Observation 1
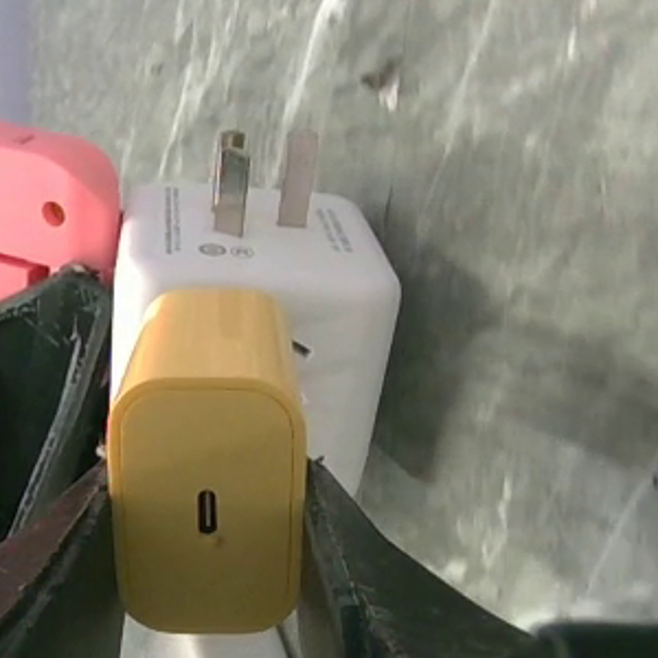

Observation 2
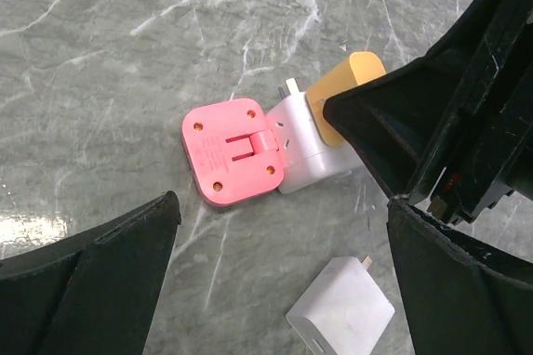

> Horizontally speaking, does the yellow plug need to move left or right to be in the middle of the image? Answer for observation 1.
Right
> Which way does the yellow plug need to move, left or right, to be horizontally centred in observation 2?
Left
